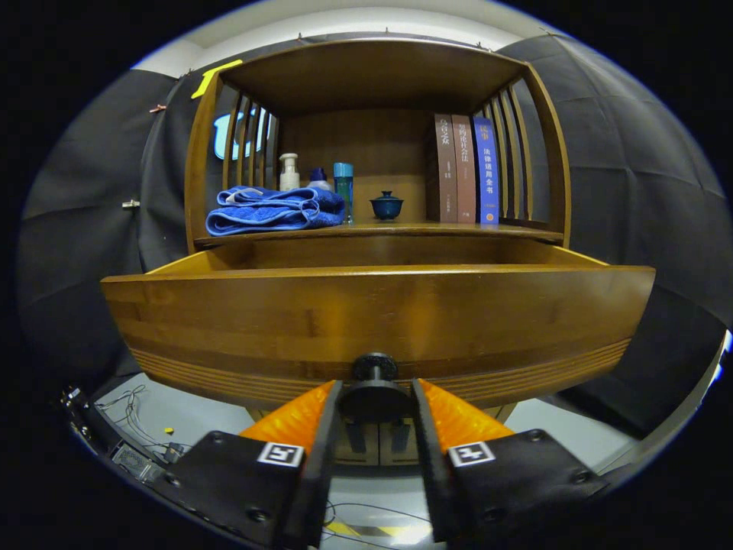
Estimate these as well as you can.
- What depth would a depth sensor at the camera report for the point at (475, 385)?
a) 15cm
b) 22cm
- a
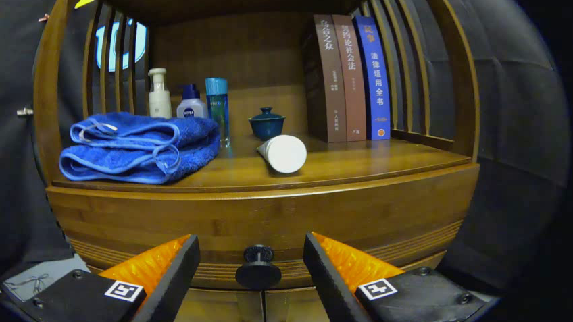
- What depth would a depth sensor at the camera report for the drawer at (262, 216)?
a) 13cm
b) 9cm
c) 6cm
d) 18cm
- d
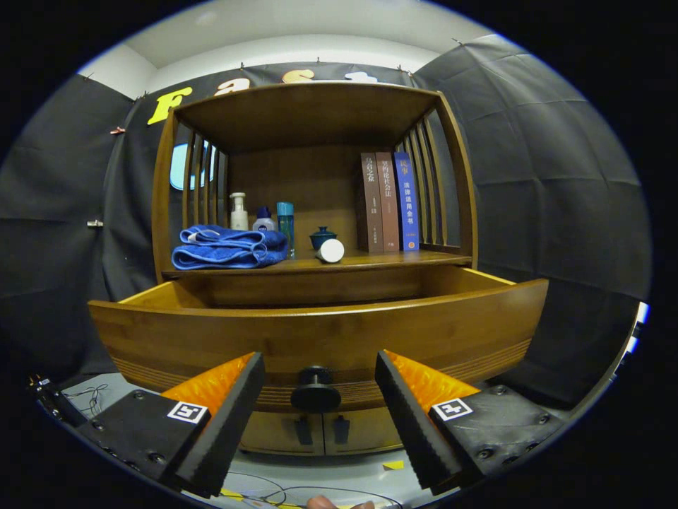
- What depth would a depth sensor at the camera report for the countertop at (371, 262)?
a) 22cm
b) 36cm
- b
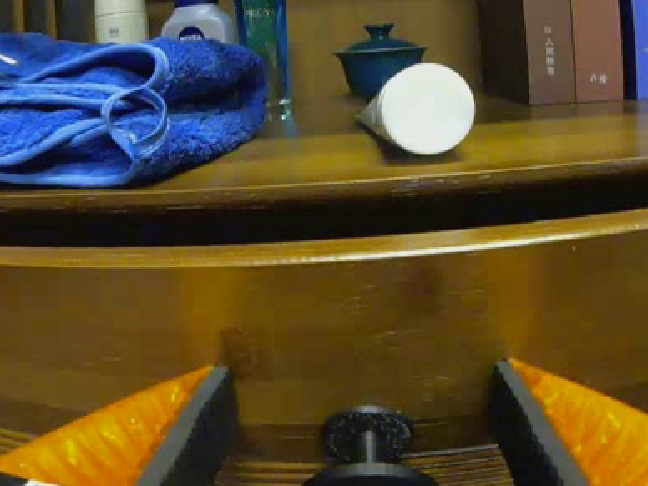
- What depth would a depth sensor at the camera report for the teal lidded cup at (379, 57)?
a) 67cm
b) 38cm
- b
